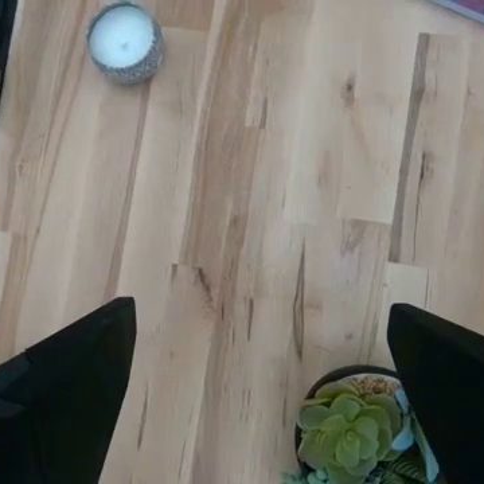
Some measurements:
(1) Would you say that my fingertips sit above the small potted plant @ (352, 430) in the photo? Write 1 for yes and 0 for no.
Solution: 1
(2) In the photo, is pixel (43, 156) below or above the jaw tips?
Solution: Above
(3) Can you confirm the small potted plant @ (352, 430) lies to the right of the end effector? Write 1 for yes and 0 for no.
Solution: 1
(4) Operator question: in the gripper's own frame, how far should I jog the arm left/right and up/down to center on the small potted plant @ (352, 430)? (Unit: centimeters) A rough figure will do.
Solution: Right: 7 cm, then down: 15 cm
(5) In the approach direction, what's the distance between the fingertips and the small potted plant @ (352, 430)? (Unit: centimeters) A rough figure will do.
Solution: Around 12 cm
